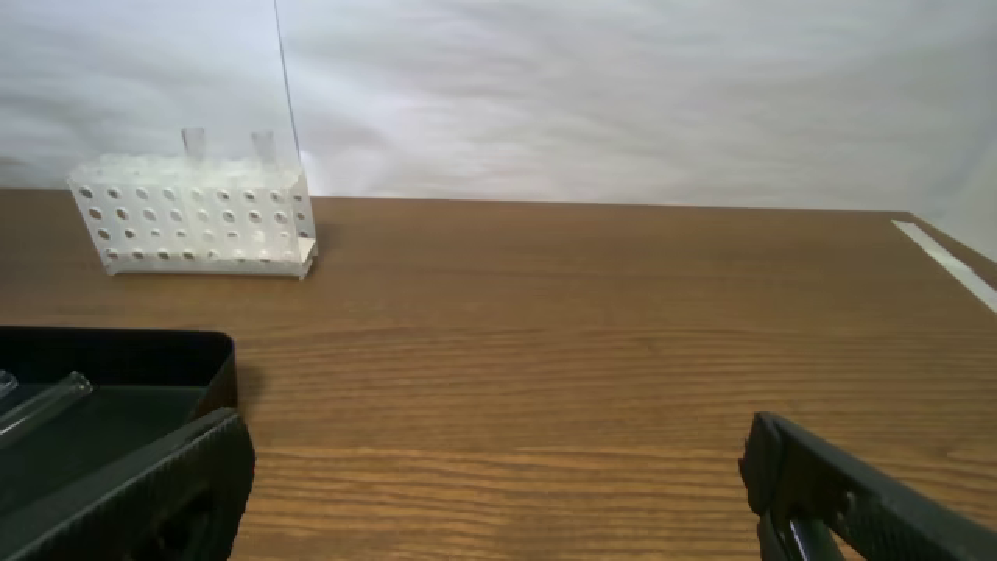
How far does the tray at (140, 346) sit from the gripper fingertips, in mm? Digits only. 322
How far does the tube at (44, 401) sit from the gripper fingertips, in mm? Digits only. 360
